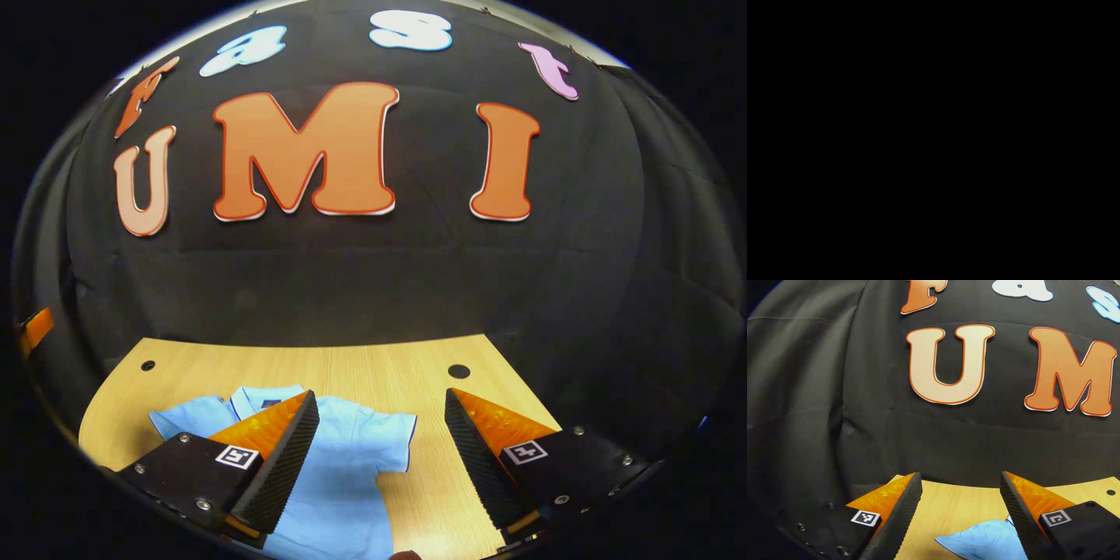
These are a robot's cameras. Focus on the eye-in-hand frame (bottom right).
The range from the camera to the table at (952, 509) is 421mm.
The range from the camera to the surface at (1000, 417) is 455mm.
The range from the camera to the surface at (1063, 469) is 425mm.
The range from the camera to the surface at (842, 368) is 522mm.
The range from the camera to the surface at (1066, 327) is 284mm.
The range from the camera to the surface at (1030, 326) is 335mm.
